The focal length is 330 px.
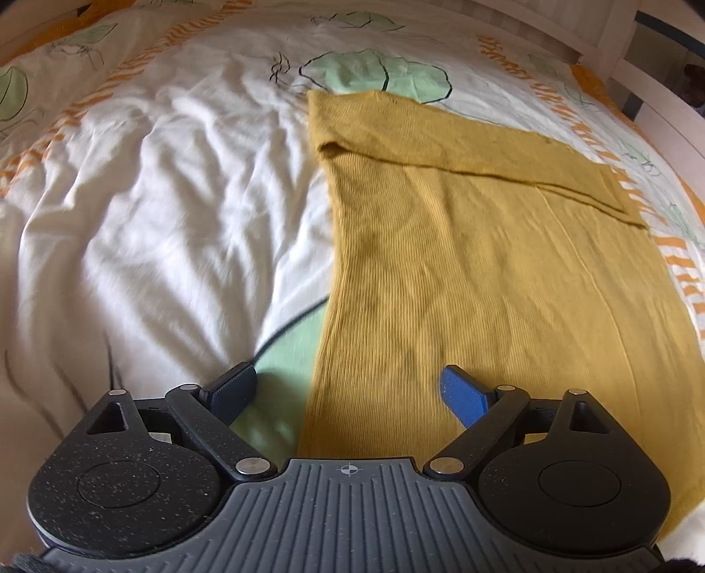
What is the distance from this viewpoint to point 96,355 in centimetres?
12.4

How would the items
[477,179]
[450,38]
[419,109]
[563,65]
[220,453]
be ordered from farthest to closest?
[563,65] → [450,38] → [419,109] → [477,179] → [220,453]

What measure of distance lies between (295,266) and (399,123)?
0.208m

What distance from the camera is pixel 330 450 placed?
0.123 m

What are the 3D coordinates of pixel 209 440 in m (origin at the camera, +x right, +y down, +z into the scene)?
(-0.033, 0.035, 0.068)

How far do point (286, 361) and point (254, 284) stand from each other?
0.046 meters

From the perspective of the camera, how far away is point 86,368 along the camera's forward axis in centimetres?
11.7

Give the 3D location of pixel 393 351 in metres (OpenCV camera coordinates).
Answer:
(0.021, 0.027, 0.153)

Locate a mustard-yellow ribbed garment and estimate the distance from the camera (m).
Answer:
(476, 265), 0.198 m

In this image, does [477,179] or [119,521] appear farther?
[477,179]

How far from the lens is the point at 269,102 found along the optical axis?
0.991 feet

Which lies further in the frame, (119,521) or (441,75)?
(441,75)

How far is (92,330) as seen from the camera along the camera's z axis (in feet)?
0.425

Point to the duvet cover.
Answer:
(168, 212)

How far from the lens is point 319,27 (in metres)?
0.582

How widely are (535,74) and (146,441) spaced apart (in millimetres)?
1108

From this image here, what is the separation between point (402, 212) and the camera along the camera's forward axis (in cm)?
22.2

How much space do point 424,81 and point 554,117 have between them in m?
0.290

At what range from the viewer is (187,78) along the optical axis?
33.1cm
